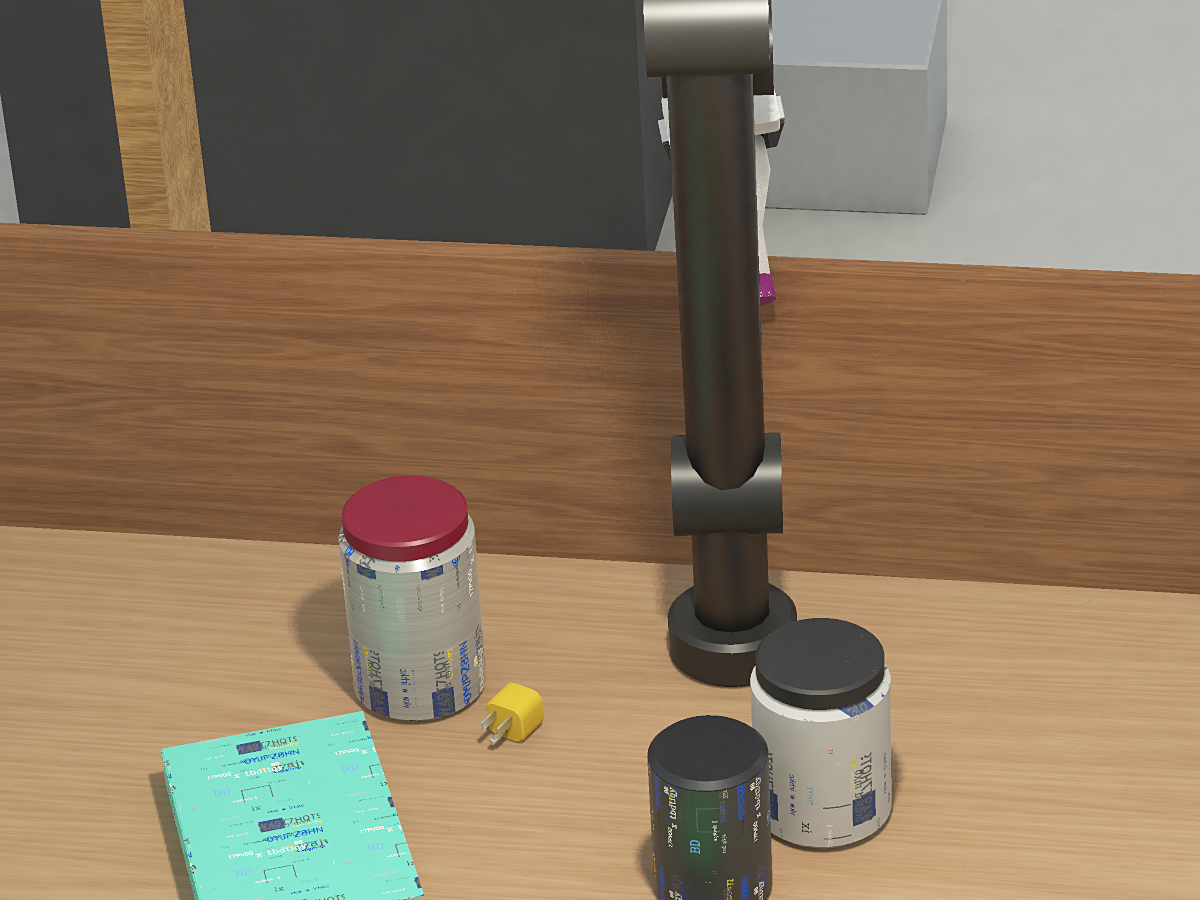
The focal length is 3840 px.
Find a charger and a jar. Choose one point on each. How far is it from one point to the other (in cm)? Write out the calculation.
Charger: at (513, 713), depth: about 252.2 cm
Jar: at (824, 730), depth: about 237.0 cm
Offset in the image plane: about 19.6 cm
Depth offset = 252.2 - 237.0 = 15.2 cm
Straight-line distance = sqrt(offset in the image plane^2 + depth offset^2) = sqrt(19.6^2 + 15.2^2) = 24.8 cm
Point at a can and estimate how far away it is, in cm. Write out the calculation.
Location: (710, 811)
Opposite edges: (650, 810), (769, 806)
Size in pixels = sqrt((769 - 650)^2 + (810 - 806)^2) = 119 px
Real size: about 7.3 cm
Depth = focal length * real size / size in pixels = 3840 * 7.3 / 119 = 235.6 cm
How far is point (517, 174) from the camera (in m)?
4.635
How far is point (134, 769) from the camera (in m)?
2.533
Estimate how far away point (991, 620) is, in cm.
262.5
